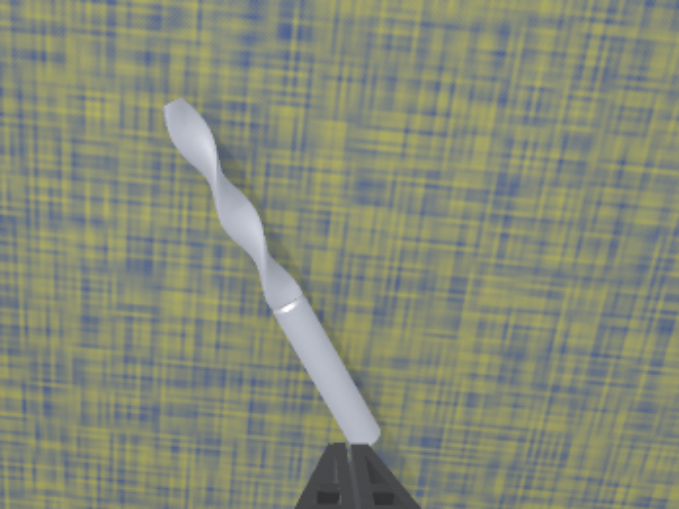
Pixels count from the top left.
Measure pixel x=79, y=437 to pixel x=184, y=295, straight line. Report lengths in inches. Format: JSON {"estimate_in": 2.5}
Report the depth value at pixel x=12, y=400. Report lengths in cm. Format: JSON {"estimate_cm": 21.0}
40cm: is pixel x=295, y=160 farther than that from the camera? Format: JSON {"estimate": false}
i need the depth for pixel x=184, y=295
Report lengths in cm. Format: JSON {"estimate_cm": 20.3}
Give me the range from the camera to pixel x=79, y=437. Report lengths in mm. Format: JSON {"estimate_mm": 216}
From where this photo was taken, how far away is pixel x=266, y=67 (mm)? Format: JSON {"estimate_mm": 184}
